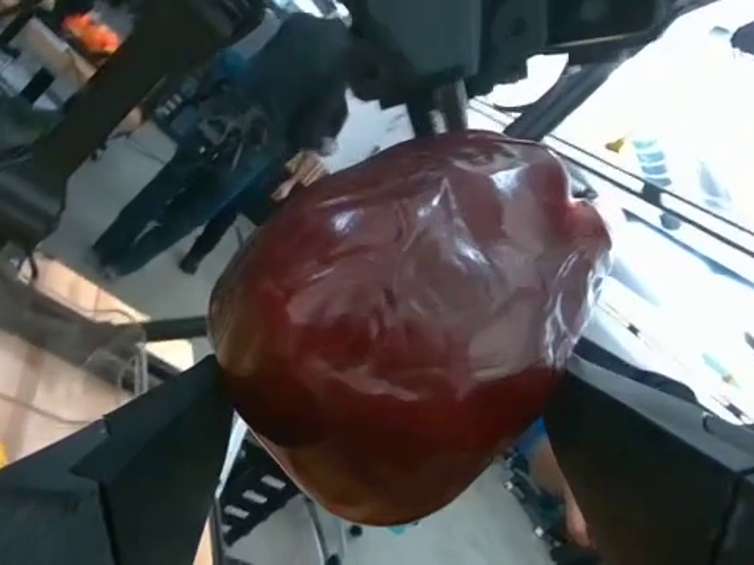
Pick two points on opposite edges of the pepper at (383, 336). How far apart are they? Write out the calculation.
Physical size ≈ 7.7 cm
Edge pixels: (269, 451), (559, 161)
Size in the image = sqrt((559 - 269)^2 + (451 - 161)^2) = 410 px
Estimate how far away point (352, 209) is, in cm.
8.9
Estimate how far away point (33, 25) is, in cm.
145.9
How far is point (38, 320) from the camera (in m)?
0.575
